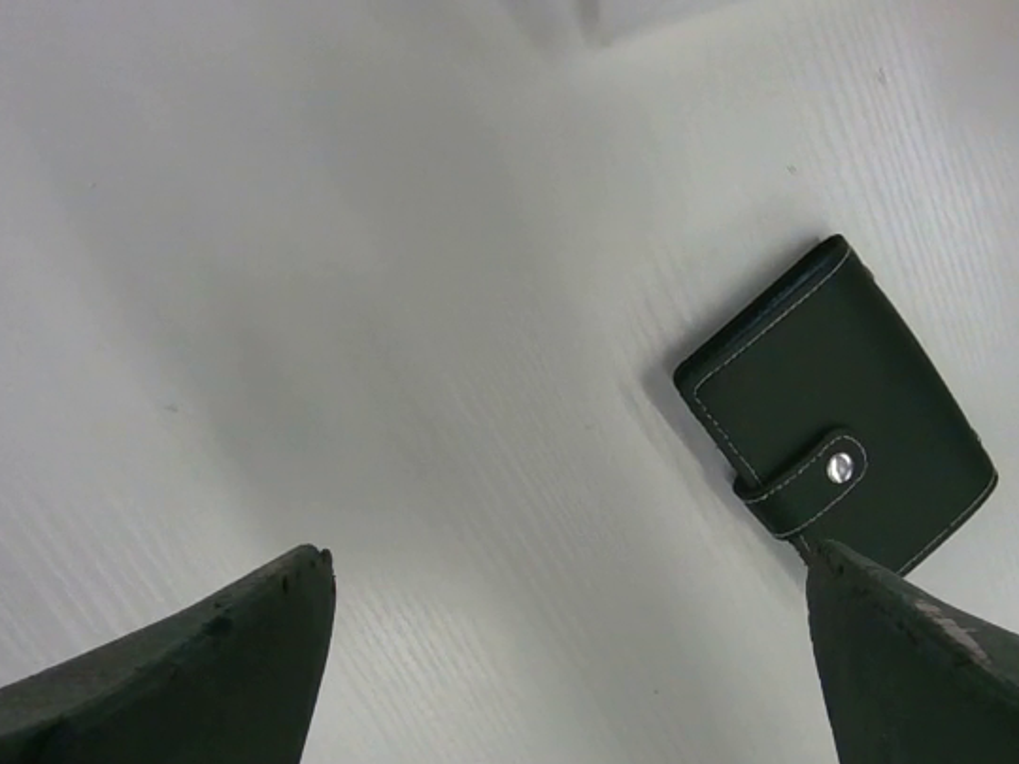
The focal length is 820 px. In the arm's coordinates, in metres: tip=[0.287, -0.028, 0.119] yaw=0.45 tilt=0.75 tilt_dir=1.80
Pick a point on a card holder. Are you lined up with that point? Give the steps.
Card holder: pixel (812, 387)
Where the gripper would land, going straight down: (499, 459)
Error right in the picture: about 0.097 m
Error up in the picture: about 0.021 m
Picture right, in the arm's axes = (cos(yaw), sin(yaw)) = (cos(0.45), sin(0.45)) = (0.900, 0.435)
Picture up, in the arm's axes = (-sin(yaw), cos(yaw)) = (-0.435, 0.900)
Move = error right * picture right + error up * picture up = 0.097 * (0.900, 0.435) + 0.021 * (-0.435, 0.900) = (0.078, 0.061) m
New position = tip + move = (0.287, -0.028) + (0.078, 0.061) = (0.365, 0.033) m
Distance to move = sqrt(0.078^2 + 0.061^2) = 0.099 m
Lined up (within 0.02 m)? 0.099 >= 0.02, so no
